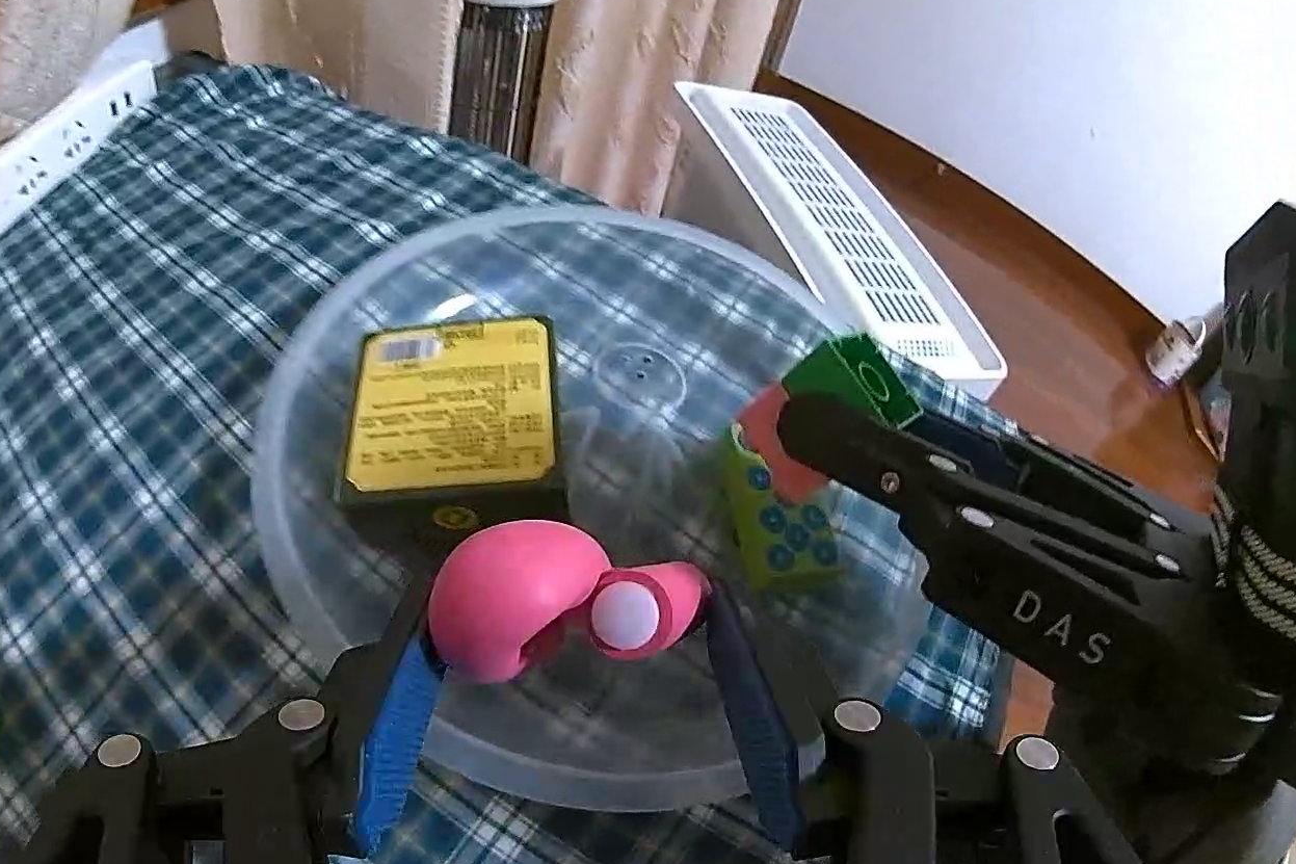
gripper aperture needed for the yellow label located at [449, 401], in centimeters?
6.0cm.
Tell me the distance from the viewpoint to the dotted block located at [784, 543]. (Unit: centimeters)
20.0cm.
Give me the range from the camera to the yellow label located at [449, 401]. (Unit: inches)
7.4in.
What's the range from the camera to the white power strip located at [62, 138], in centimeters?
27.5cm.
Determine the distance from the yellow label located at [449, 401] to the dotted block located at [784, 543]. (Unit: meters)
0.116m.
